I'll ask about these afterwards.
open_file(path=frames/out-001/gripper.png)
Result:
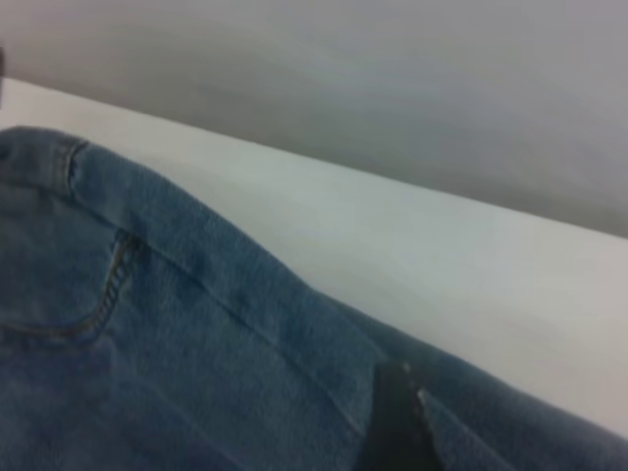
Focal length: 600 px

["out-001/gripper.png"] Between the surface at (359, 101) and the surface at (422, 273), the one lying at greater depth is the surface at (359, 101).
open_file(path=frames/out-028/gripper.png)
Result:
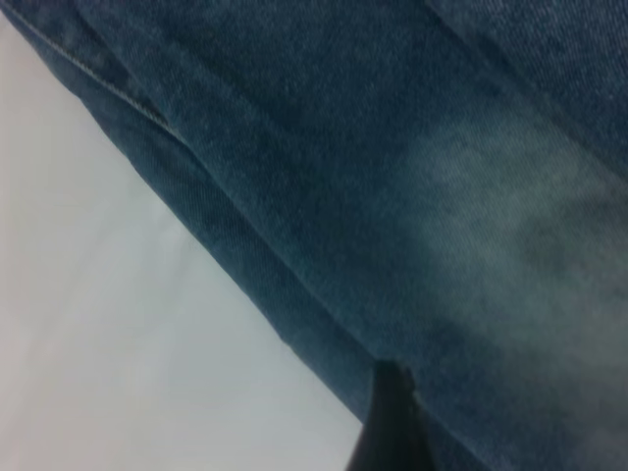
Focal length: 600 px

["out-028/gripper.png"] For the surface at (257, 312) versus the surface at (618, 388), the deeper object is the surface at (257, 312).
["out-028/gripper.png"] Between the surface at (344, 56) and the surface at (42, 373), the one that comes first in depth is the surface at (344, 56).
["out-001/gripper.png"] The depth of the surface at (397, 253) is 27.7 centimeters.
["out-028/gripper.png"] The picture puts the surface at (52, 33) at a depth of 23.1 centimeters.
